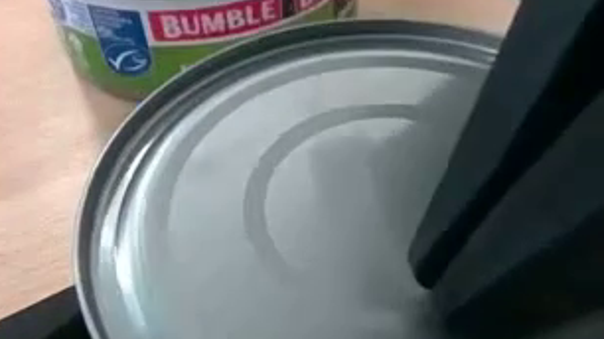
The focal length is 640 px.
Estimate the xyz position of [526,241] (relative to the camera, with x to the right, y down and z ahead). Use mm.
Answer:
(23, 7, 64)

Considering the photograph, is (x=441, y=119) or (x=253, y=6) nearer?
(x=441, y=119)

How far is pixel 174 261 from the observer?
3.53 inches

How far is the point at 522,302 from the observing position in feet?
0.23

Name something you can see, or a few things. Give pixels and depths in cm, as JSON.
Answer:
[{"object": "silver-lidded can", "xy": [342, 274], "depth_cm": 8.7}, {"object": "green label", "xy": [129, 48], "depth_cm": 15.4}]

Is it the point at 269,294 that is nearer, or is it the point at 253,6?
the point at 269,294

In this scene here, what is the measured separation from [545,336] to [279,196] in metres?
0.04

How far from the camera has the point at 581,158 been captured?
0.195ft

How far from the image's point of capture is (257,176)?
0.10m

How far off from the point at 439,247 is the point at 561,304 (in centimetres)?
1.5

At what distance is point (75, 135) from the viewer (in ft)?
0.51

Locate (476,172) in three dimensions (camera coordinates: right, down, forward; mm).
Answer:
(20, 0, 72)

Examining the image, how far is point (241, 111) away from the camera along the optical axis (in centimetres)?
10.9

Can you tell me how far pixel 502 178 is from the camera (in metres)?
0.07

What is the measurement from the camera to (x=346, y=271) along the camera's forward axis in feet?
0.29

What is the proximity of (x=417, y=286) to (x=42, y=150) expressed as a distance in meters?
0.10

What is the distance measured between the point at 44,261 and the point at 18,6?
0.11 metres
